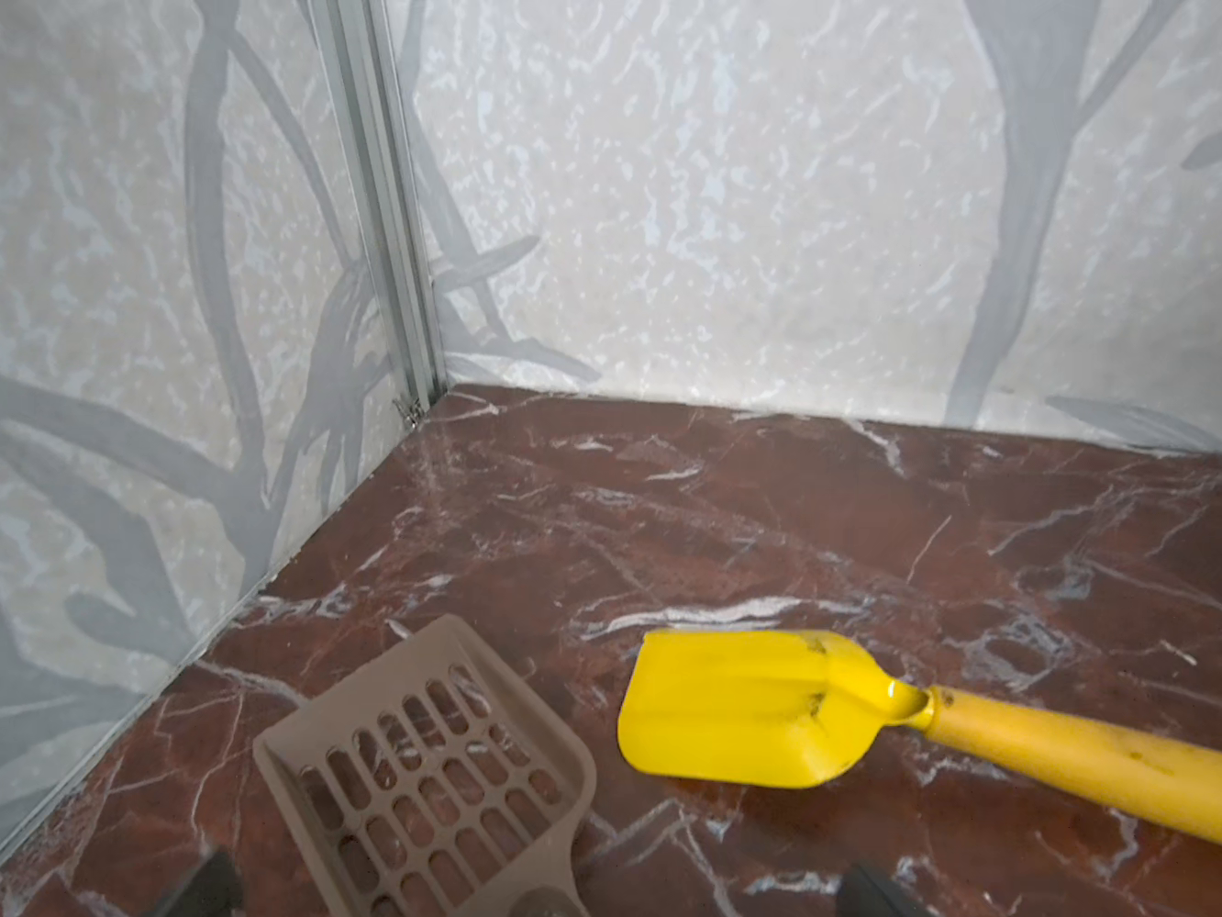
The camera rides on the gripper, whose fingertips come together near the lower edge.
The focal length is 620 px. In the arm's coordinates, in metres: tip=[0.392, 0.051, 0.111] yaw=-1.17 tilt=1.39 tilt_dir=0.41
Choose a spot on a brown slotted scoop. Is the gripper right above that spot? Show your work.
Brown slotted scoop: at (438, 791)
Where the gripper would land: below the picture
Error right in the picture ≈ -0.041 m
Error up in the picture ≈ 0.086 m
Picture right, in the arm's axes = (cos(yaw), sin(yaw)) = (cos(-1.17), sin(-1.17)) = (0.390, -0.921)
Picture up, in the arm's axes = (-sin(yaw), cos(yaw)) = (0.921, 0.390)
Move = error right × picture right + error up × picture up = -0.041 × (0.390, -0.921) + 0.086 × (0.921, 0.390) = (0.063, 0.071) m
New position = tip + move = (0.392, 0.051) + (0.063, 0.071) = (0.455, 0.122) m
Distance to move = √(0.063² + 0.071²) = 0.095 m
Lined up (within 0.02 m)? 0.095 ≥ 0.02, so no
